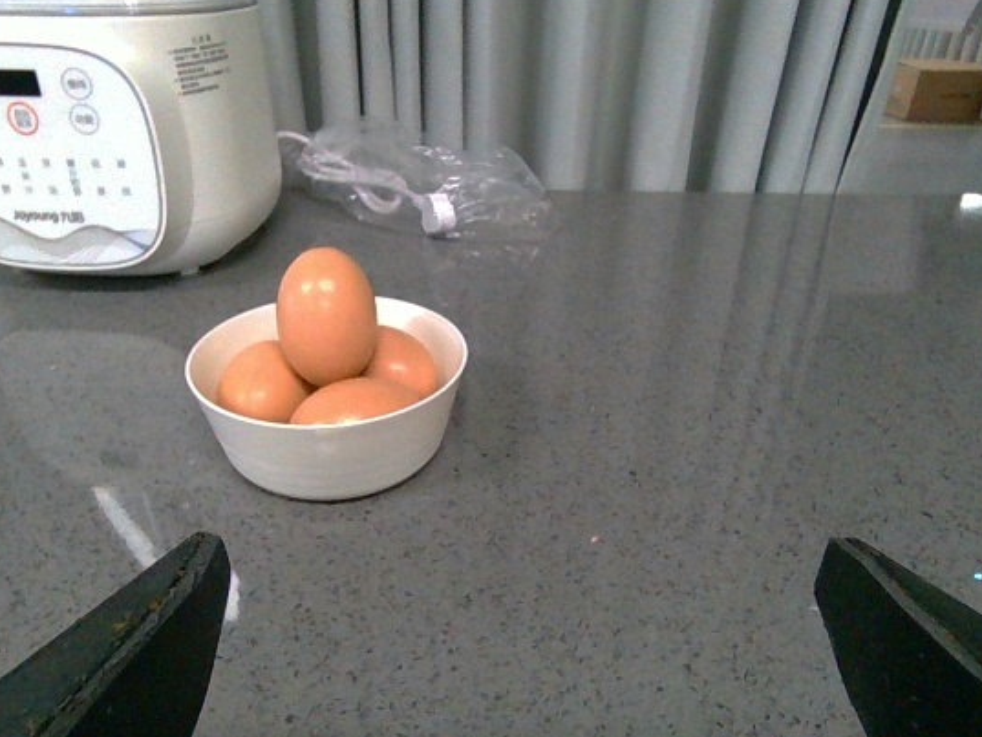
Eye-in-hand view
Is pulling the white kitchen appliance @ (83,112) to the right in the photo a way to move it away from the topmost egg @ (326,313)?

no

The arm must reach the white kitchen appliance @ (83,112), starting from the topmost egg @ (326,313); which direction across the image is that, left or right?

left

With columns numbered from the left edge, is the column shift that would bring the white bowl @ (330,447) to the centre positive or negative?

positive

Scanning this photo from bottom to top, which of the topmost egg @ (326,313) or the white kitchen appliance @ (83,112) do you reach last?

the white kitchen appliance

